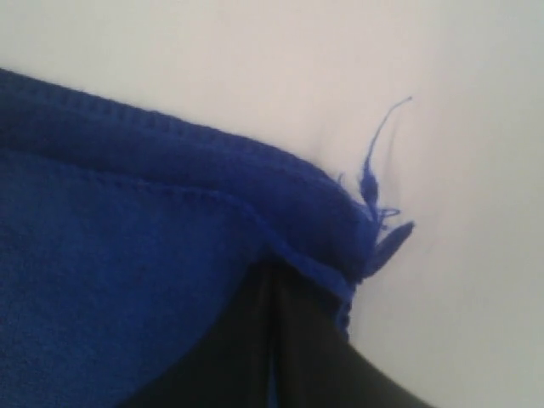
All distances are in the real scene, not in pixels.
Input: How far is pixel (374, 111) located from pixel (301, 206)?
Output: 1.5 inches
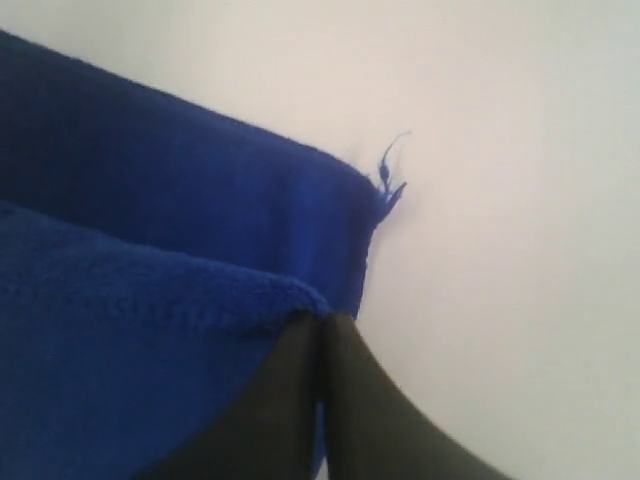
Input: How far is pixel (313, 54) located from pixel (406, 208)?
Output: 3.9 inches
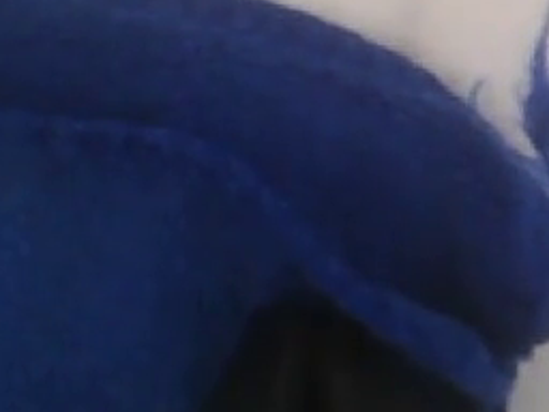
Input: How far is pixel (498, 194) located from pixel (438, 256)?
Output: 0.4 inches
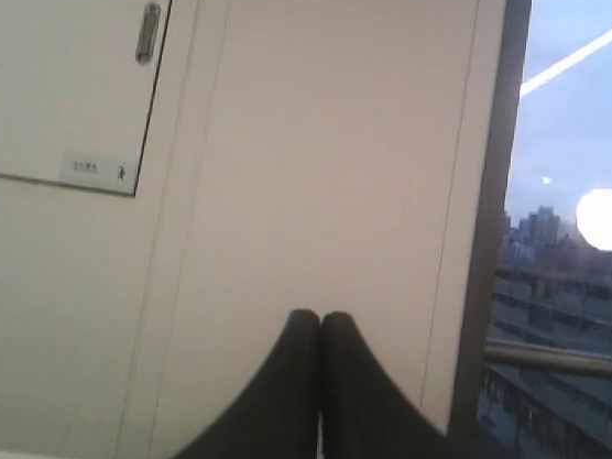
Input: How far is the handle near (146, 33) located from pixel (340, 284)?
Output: 26.4 inches
